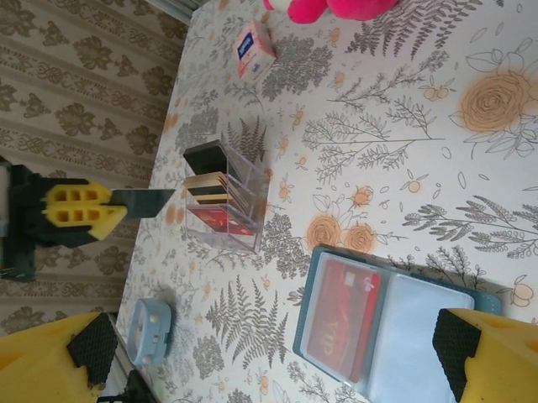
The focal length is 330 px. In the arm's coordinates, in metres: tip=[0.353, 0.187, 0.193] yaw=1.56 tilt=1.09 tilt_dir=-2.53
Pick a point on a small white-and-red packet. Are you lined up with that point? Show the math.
Small white-and-red packet: pixel (255, 50)
Spot straight below the gripper: (485, 321)
Offset right in the picture ~ -0.183 m
Offset up in the picture ~ 0.336 m
Picture right, in the arm's axes = (cos(yaw), sin(yaw)) = (cos(1.56), sin(1.56)) = (0.011, 1.000)
Picture up, in the arm's axes = (-sin(yaw), cos(yaw)) = (-1.000, 0.011)
Move = offset right * picture right + offset up * picture up = -0.183 * (0.011, 1.000) + 0.336 * (-1.000, 0.011) = (-0.338, -0.179) m
New position = tip + move = (0.353, 0.187) + (-0.338, -0.179) = (0.015, 0.008) m
Distance to move = sqrt((-0.338)**2 + (-0.179)**2) = 0.382 m
Lined up (within 0.02 m)? 0.382 >= 0.02, so no
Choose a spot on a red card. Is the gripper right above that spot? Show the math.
Red card: pixel (340, 317)
Spot straight below the gripper: (485, 321)
Offset right in the picture ~ -0.104 m
Offset up in the picture ~ 0.006 m
Picture right, in the arm's axes = (cos(yaw), sin(yaw)) = (cos(1.56), sin(1.56)) = (0.011, 1.000)
Picture up, in the arm's axes = (-sin(yaw), cos(yaw)) = (-1.000, 0.011)
Move = offset right * picture right + offset up * picture up = -0.104 * (0.011, 1.000) + 0.006 * (-1.000, 0.011) = (-0.007, -0.104) m
New position = tip + move = (0.353, 0.187) + (-0.007, -0.104) = (0.346, 0.083) m
Distance to move = sqrt((-0.007)**2 + (-0.104)**2) = 0.104 m
Lined up (within 0.02 m)? 0.104 >= 0.02, so no
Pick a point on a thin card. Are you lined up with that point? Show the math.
Thin card: pixel (145, 200)
Spot straight below the gripper: (485, 321)
Offset right in the picture ~ -0.219 m
Offset up in the picture ~ 0.114 m
Picture right, in the arm's axes = (cos(yaw), sin(yaw)) = (cos(1.56), sin(1.56)) = (0.011, 1.000)
Picture up, in the arm's axes = (-sin(yaw), cos(yaw)) = (-1.000, 0.011)
Move = offset right * picture right + offset up * picture up = -0.219 * (0.011, 1.000) + 0.114 * (-1.000, 0.011) = (-0.116, -0.218) m
New position = tip + move = (0.353, 0.187) + (-0.116, -0.218) = (0.237, -0.031) m
Distance to move = sqrt((-0.116)**2 + (-0.218)**2) = 0.247 m
Lined up (within 0.02 m)? 0.247 >= 0.02, so no
